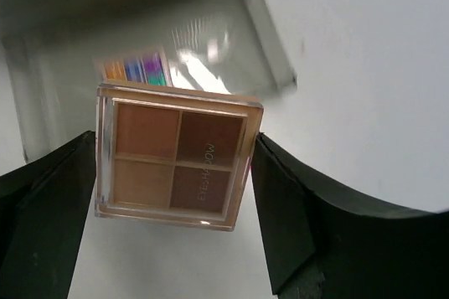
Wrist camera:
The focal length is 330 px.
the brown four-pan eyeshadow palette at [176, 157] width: 6.6 cm.
